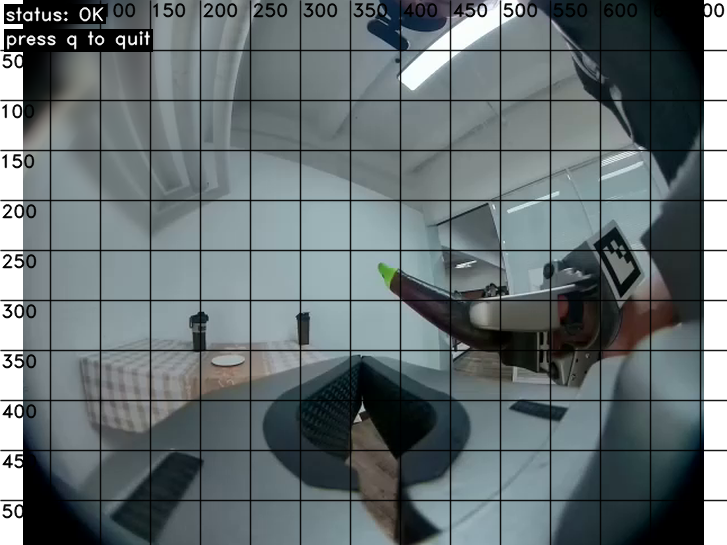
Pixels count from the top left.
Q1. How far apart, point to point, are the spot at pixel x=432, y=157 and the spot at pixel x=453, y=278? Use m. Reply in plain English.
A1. Between the spot at pixel x=432, y=157 and the spot at pixel x=453, y=278, the distance is 2.49 m.

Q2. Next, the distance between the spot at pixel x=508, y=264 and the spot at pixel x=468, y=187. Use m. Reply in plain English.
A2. The segment joining the spot at pixel x=508, y=264 and the spot at pixel x=468, y=187 has a length of 1.47 m.

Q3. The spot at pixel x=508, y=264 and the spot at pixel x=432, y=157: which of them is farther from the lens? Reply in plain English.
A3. Looking at the spot at pixel x=508, y=264 and the spot at pixel x=432, y=157, the one further back is the spot at pixel x=432, y=157.

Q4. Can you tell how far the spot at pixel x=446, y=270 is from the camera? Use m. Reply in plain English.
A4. The camera is separated from the spot at pixel x=446, y=270 by 2.81 m.

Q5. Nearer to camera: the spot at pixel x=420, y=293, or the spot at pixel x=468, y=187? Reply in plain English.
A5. Of the two, the spot at pixel x=420, y=293 and the spot at pixel x=468, y=187, the one nearest the camera is the spot at pixel x=420, y=293.

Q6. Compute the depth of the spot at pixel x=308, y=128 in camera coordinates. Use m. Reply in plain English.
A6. Relative to the camera, the spot at pixel x=308, y=128 sits at a depth of 1.86 m.

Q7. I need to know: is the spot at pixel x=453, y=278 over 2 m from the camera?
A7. yes

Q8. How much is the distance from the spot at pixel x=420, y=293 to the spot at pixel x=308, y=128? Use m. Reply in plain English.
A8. The spot at pixel x=420, y=293 and the spot at pixel x=308, y=128 sit about 2.76 m from each other.

